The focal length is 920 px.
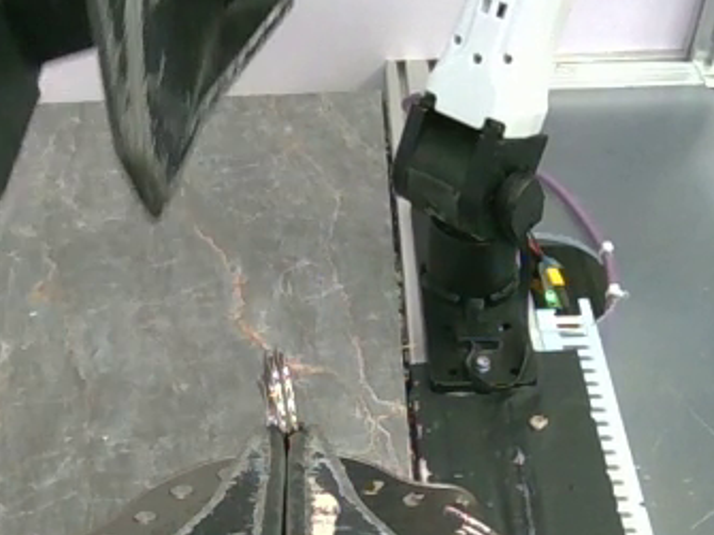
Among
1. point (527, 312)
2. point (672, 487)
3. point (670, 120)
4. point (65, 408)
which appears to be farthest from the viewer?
point (670, 120)

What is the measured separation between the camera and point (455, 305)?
63.0 cm

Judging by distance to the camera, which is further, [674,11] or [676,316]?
[674,11]

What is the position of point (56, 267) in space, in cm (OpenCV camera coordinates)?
(-23.0, 0.0, 69.3)

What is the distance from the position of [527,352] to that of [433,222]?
10.6 cm

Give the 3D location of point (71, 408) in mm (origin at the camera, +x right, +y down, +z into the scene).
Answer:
(-188, 93, 591)

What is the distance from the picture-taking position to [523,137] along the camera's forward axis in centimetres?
54.6

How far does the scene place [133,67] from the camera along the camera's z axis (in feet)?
0.506

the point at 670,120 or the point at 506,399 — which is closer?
the point at 506,399

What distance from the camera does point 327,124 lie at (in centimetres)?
83.0

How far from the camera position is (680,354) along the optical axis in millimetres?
622

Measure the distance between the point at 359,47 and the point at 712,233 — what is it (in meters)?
0.364

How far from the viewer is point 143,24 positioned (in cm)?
15.9

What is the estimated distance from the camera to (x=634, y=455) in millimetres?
563

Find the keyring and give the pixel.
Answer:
(284, 386)

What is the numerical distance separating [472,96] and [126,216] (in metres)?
0.324

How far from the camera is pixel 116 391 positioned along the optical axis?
0.602 meters

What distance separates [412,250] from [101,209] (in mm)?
256
